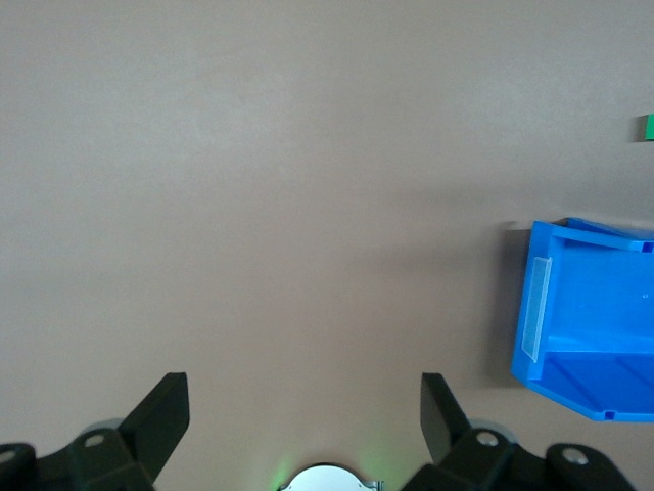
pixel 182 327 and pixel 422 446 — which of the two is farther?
pixel 422 446

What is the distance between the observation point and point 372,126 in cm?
56.7

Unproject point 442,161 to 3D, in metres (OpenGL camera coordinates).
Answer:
(0.165, 0.129, -0.576)

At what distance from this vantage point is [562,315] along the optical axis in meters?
0.630

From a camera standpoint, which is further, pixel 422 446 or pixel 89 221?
pixel 422 446

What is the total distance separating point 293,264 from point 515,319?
0.366m

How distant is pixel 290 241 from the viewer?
61.2 cm

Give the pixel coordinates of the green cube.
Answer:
[648,126]

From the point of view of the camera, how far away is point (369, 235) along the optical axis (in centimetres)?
60.6

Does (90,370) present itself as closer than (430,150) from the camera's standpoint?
No

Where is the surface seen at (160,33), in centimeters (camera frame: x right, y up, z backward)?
(-23.5, 30.1, -54.6)

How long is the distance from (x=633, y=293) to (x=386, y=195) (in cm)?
42.0

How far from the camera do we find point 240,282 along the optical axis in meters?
0.630

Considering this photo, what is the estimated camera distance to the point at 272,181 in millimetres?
591

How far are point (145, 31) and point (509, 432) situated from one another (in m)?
0.851

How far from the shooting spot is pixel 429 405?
0.137 meters

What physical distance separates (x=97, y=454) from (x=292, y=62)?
0.549m

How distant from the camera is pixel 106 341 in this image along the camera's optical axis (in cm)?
66.3
